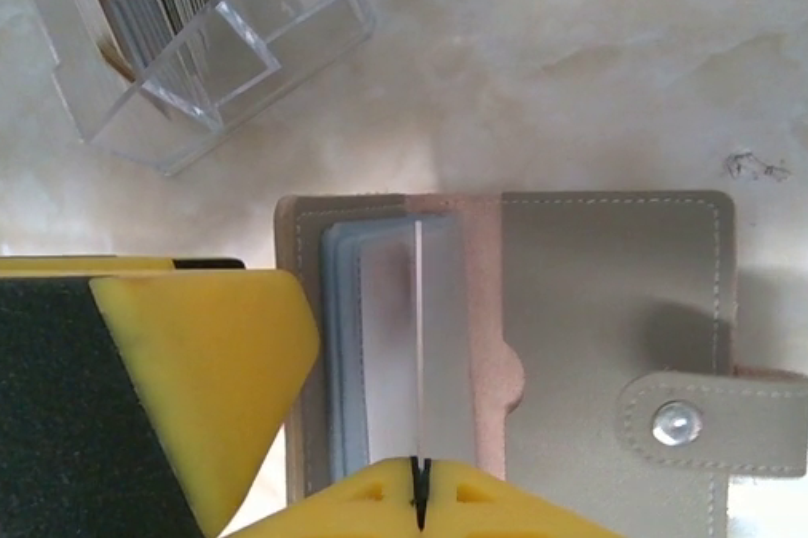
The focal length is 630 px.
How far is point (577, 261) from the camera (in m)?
0.14
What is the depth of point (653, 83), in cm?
15.9
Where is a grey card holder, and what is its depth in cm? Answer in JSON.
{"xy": [599, 294], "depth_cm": 13.6}
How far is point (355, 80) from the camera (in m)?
0.19
